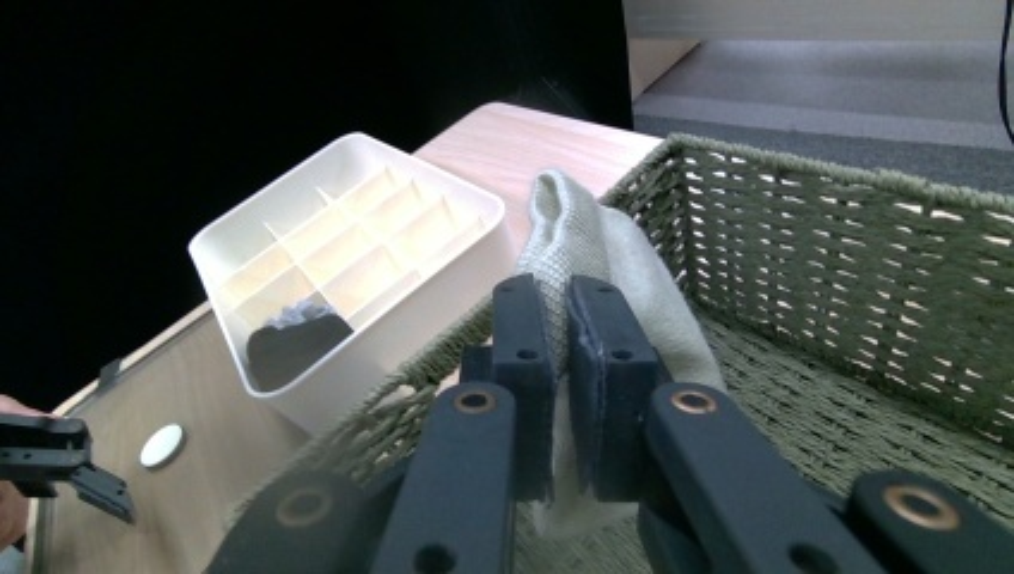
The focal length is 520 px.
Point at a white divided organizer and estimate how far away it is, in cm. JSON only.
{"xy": [386, 257], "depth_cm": 42.4}
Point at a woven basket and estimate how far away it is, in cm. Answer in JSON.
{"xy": [840, 264], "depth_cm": 22.9}
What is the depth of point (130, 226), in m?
1.12
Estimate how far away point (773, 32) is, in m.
1.32
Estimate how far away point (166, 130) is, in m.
1.11
